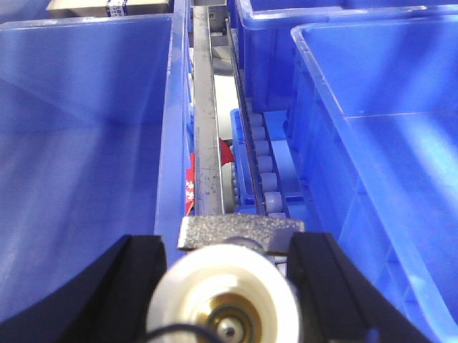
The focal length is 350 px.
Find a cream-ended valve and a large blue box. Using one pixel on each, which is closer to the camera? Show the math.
Cream-ended valve: at (223, 289), depth ~ 9.3 cm
Large blue box: at (94, 89), depth ~ 50.9 cm
Compare the depths: 9.3 < 50.9
Closer: cream-ended valve
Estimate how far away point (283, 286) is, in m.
0.089
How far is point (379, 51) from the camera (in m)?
0.502
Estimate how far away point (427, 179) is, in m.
0.481
